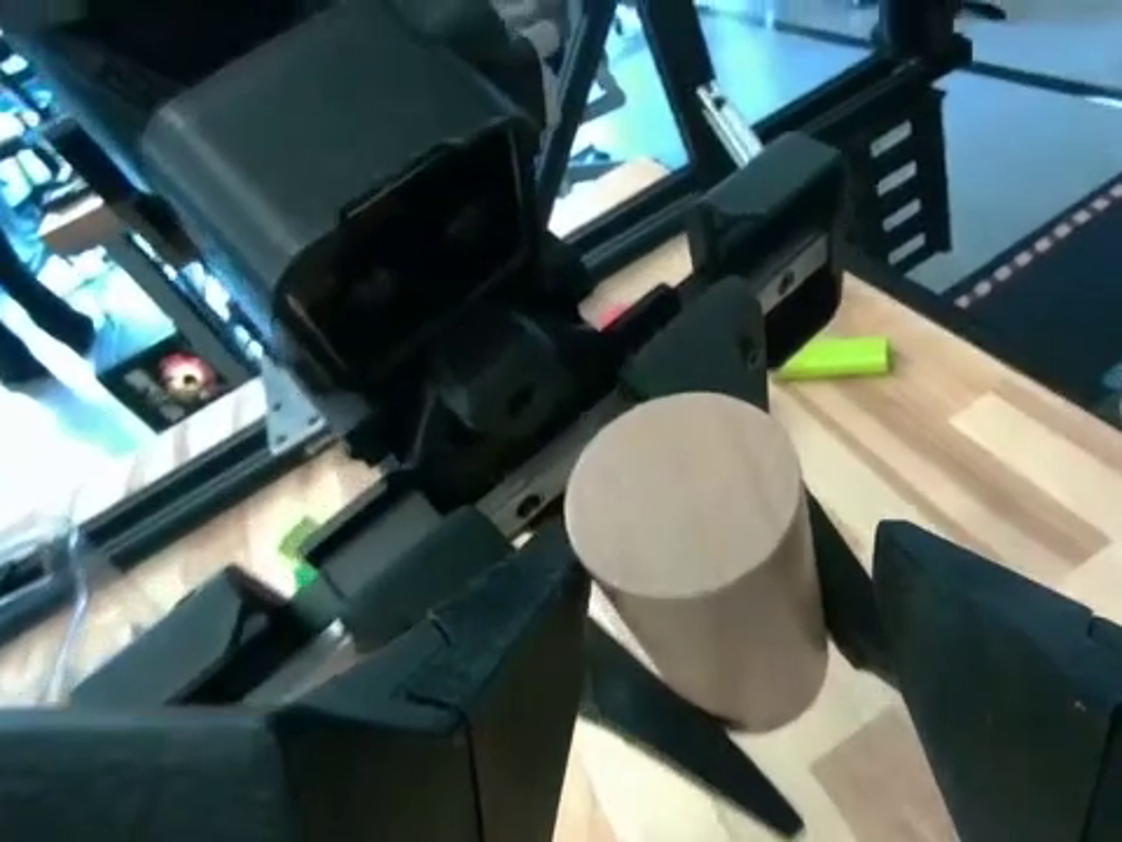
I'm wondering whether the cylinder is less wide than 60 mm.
yep
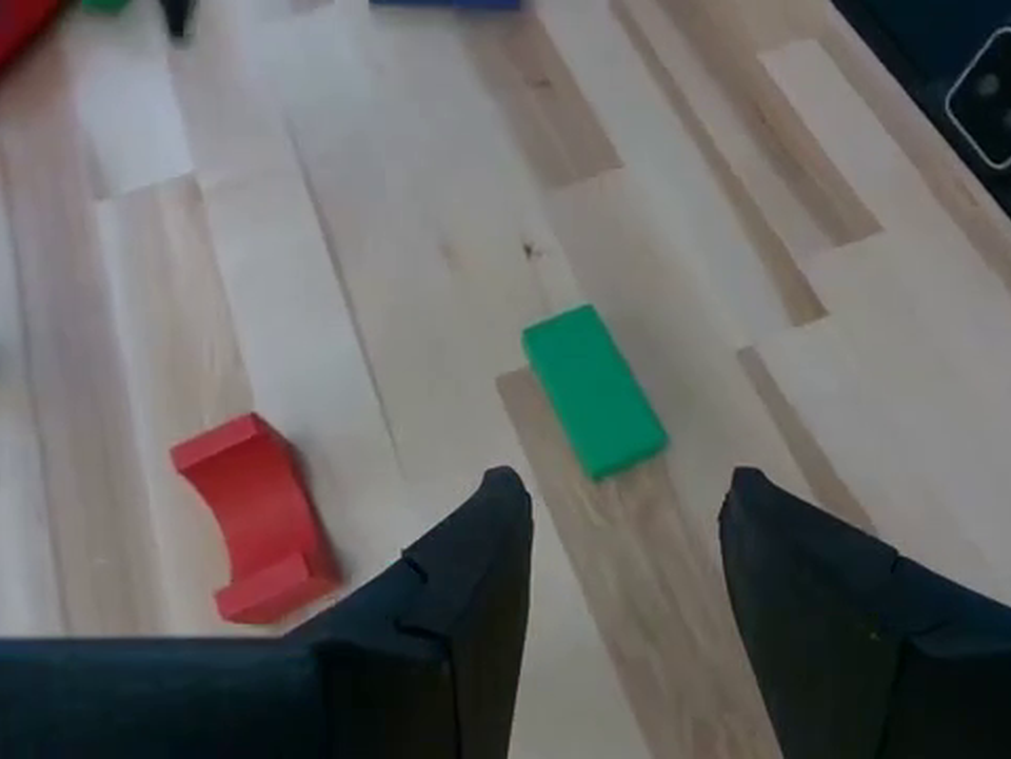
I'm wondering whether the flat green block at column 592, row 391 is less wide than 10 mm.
nope
